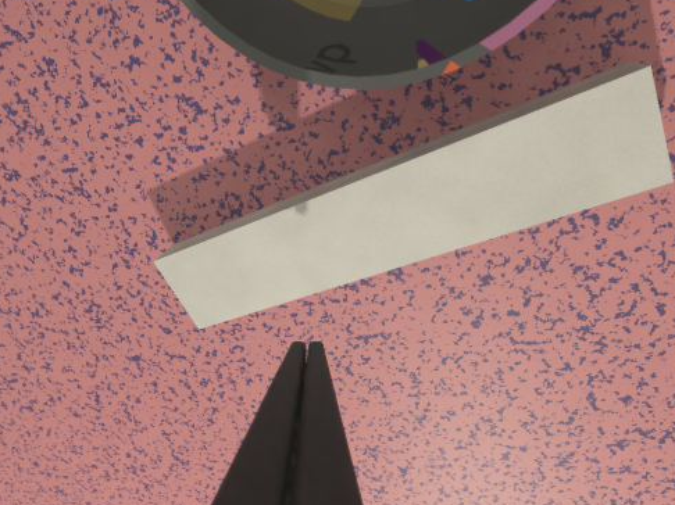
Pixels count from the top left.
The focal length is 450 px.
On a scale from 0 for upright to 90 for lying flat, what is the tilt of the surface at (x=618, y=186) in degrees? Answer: 90
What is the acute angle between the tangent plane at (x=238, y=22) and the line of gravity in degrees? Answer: 19
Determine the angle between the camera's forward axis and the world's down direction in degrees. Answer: 30
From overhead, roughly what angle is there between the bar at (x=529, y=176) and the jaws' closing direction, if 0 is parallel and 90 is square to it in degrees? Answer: 25
